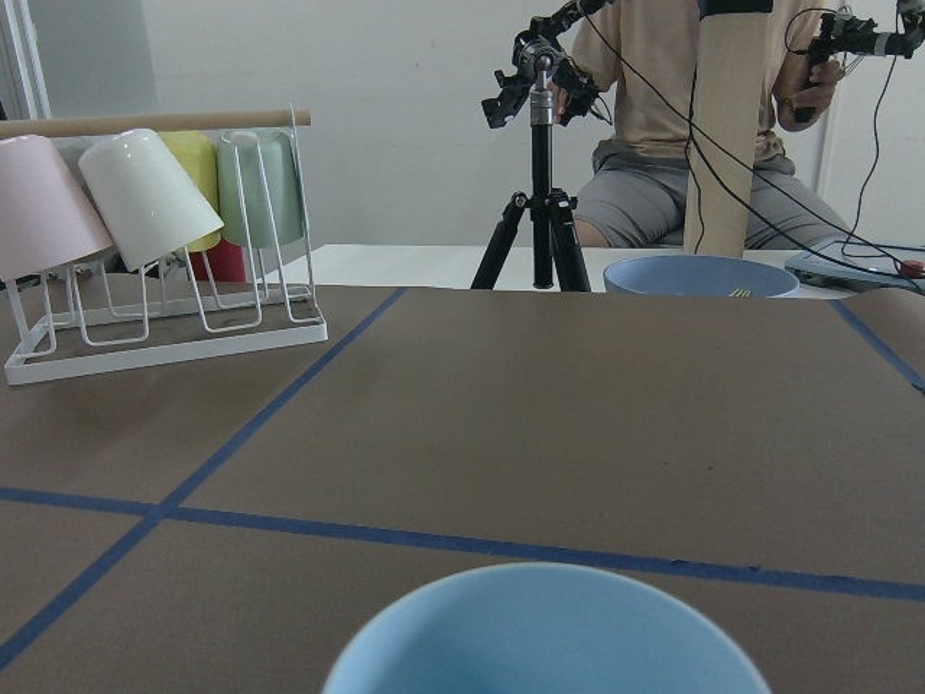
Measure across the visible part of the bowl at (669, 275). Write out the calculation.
Real span ≈ 19.7 cm
Edge pixels: (604, 274), (795, 277)
Span in pixels = √((795 − 604)² + (277 − 274)²) = 191 px
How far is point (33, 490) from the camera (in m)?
0.344
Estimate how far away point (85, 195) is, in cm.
47.1
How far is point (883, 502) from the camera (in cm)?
31.1
